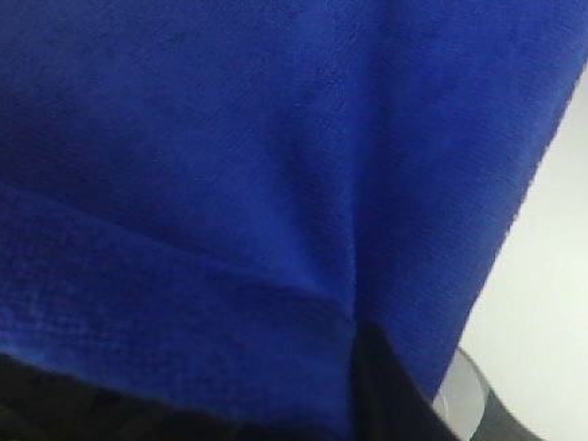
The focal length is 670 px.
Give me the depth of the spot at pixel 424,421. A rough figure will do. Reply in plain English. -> I'd say 85 mm.
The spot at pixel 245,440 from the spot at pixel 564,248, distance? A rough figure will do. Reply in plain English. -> It comes to 200 mm.
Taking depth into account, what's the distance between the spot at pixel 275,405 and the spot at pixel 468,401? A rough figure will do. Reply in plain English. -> 229 mm
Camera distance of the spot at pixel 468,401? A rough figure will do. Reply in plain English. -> Somewhere near 297 mm.
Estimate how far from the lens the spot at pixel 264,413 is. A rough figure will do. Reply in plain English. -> About 86 mm.
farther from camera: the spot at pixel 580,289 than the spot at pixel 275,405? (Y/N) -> Y.
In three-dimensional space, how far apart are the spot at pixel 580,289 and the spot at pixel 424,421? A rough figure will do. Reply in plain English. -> It comes to 193 mm.
